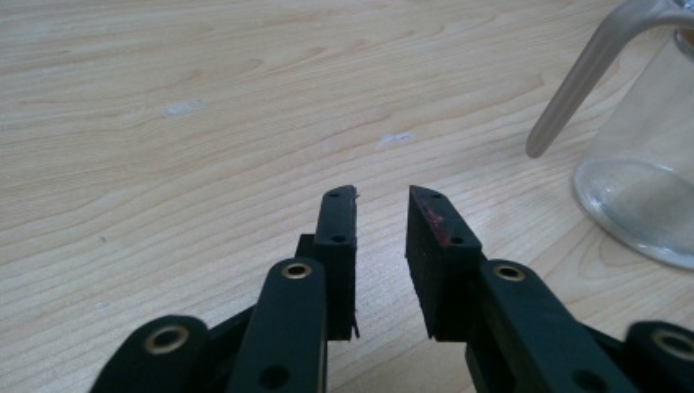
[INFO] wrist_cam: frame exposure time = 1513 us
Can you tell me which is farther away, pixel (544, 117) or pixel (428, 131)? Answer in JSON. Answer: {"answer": "pixel (428, 131)"}
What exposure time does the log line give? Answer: 1513 us
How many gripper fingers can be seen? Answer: There are two gripper fingers.
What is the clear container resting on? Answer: It is resting on a light surface with a wood-grain pattern.
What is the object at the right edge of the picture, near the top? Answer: A clear pitcher with a handle
